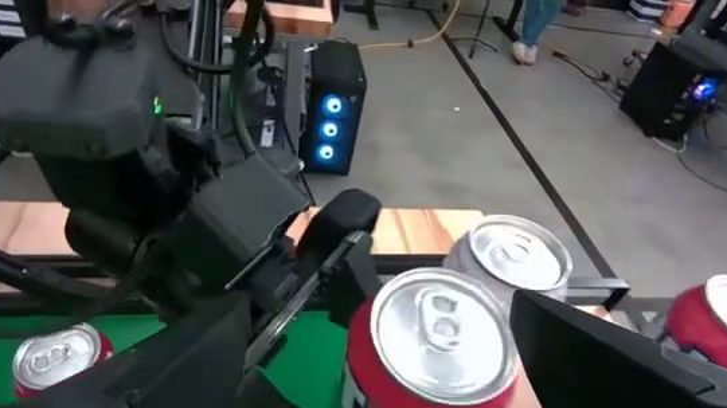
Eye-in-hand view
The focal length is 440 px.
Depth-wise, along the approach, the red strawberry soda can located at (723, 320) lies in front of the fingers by 9 cm.
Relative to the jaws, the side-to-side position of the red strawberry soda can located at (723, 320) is 17 cm right.
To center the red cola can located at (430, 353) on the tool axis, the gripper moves 2 cm right and 3 cm down.
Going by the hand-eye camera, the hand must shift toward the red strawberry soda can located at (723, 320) down.
